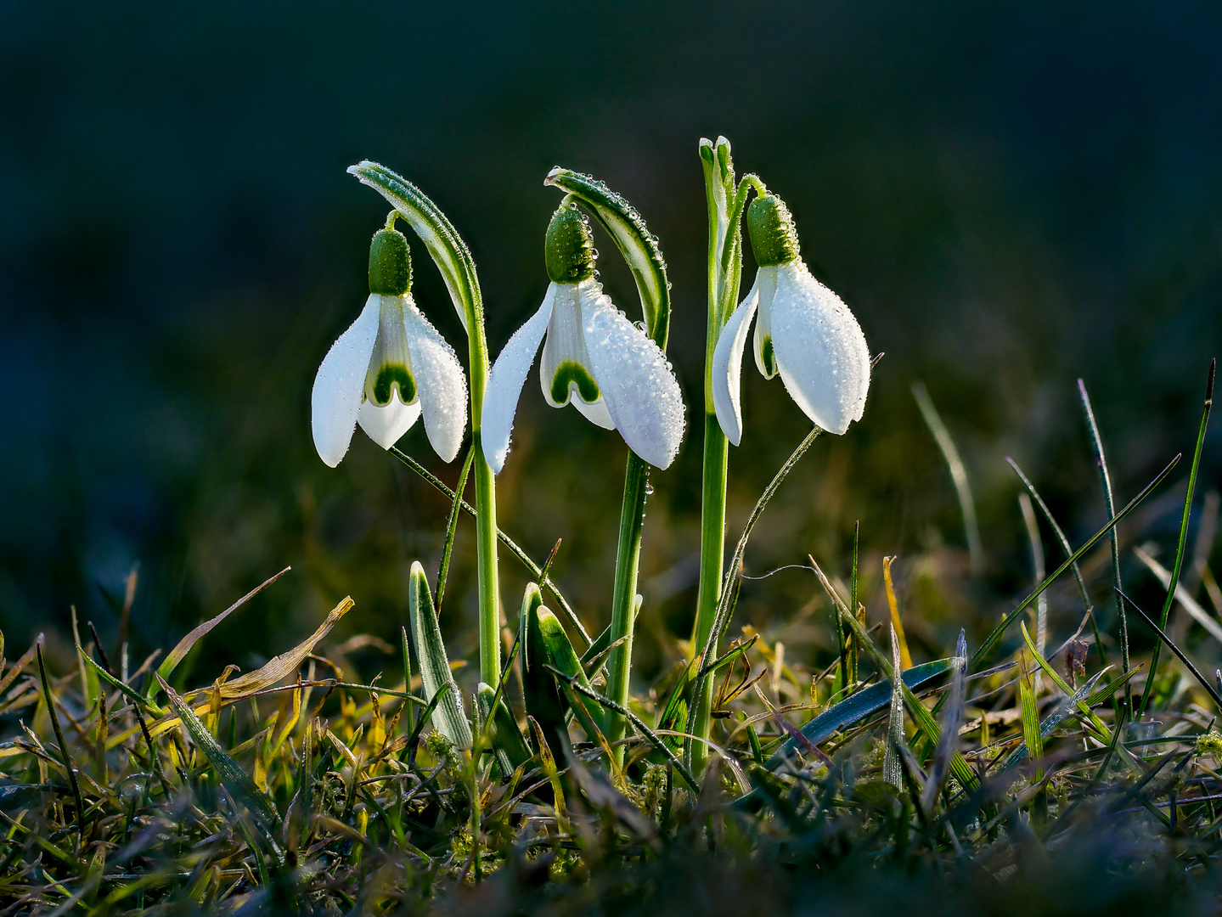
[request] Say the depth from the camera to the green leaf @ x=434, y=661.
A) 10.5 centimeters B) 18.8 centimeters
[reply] B
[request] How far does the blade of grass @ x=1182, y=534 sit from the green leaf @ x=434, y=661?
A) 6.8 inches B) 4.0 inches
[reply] B
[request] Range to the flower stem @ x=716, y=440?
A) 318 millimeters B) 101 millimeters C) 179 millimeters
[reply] C
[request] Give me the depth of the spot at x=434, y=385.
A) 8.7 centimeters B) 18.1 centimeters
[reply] B
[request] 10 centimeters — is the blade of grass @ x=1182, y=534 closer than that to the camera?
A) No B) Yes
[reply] A
